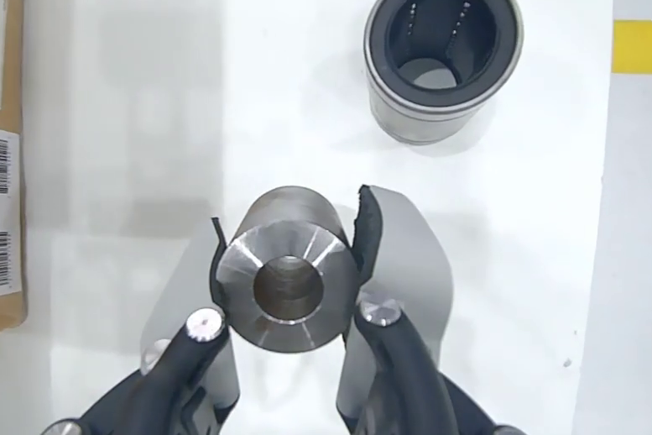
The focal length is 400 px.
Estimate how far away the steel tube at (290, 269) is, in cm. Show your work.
Actual size ~ 3.3 cm
Opposite edges: (223, 289), (350, 252)
Size in pixels = sqrt((350 - 223)**2 + (289 - 252)**2) = 132 px
Depth = focal length * actual size / size in pixels = 400 * 3.3 / 132 = 10.0 cm
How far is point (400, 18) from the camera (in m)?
0.138
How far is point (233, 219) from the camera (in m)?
0.224
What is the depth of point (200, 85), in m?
0.224
